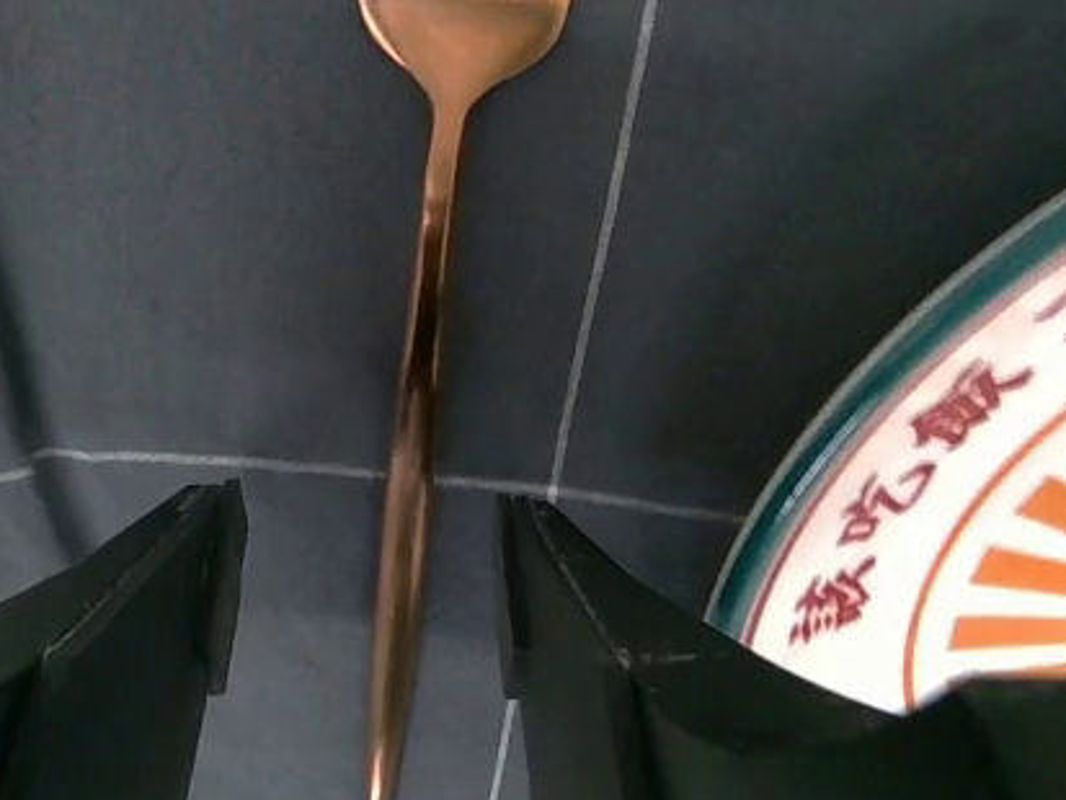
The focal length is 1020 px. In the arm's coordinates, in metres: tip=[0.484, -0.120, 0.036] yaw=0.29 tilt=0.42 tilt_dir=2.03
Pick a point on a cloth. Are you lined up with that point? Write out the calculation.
Cloth: at (125, 145)
Where the gripper would land: (370, 472)
Gap right in the image ≈ -0.033 m
Gap up in the image ≈ 0.051 m
Image right, in the arm's axes = (cos(yaw), sin(yaw)) = (cos(0.29), sin(0.29)) = (0.958, 0.286)
Image up, in the arm's axes = (-sin(yaw), cos(yaw)) = (-0.286, 0.958)
Move = gap right * image right + gap up * image up = -0.033 * (0.958, 0.286) + 0.051 * (-0.286, 0.958) = (-0.046, 0.039) m
New position = tip + move = (0.484, -0.120) + (-0.046, 0.039) = (0.438, -0.081) m
Length of the move = sqrt((-0.046)^2 + 0.039^2) = 0.060 m
Lined up (within 0.02 m)? 0.060 >= 0.02, so no
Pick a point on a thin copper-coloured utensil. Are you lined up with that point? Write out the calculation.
Thin copper-coloured utensil: at (463, 3)
Where the gripper would land: (370, 472)
Gap right in the image ≈ 0.014 m
Gap up in the image ≈ 0.070 m
Image right, in the arm's axes = (cos(yaw), sin(yaw)) = (cos(0.29), sin(0.29)) = (0.958, 0.286)
Image up, in the arm's axes = (-sin(yaw), cos(yaw)) = (-0.286, 0.958)
Move = gap right * image right + gap up * image up = 0.014 * (0.958, 0.286) + 0.070 * (-0.286, 0.958) = (-0.007, 0.071) m
New position = tip + move = (0.484, -0.120) + (-0.007, 0.071) = (0.477, -0.049) m
Length of the move = sqrt((-0.007)^2 + 0.071^2) = 0.071 m
Lined up (within 0.02 m)? 0.071 >= 0.02, so no
